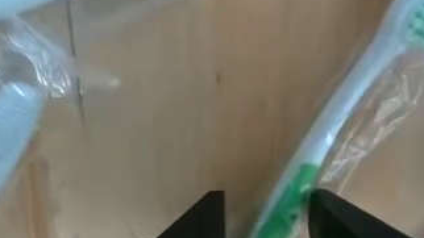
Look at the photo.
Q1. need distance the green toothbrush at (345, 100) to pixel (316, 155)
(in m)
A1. A string stretched from the green toothbrush at (345, 100) to pixel (316, 155) would measure 0.015 metres.

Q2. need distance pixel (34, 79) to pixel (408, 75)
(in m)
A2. A string stretched from pixel (34, 79) to pixel (408, 75) would measure 0.092 metres.

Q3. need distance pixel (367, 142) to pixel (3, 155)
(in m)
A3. A string stretched from pixel (367, 142) to pixel (3, 155) would measure 0.091 metres.

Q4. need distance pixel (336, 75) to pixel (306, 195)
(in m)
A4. A string stretched from pixel (336, 75) to pixel (306, 195) would measure 0.031 metres.

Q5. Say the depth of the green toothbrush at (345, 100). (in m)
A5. The green toothbrush at (345, 100) is at a depth of 0.102 metres.

